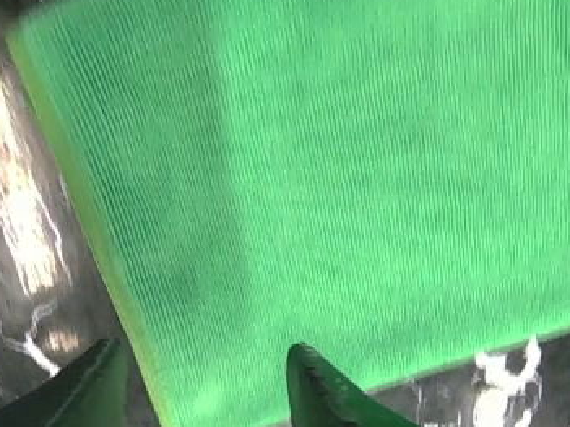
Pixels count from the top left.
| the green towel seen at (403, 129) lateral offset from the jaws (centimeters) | right 5.4 |
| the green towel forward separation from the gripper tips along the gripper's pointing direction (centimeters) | 6.3 |
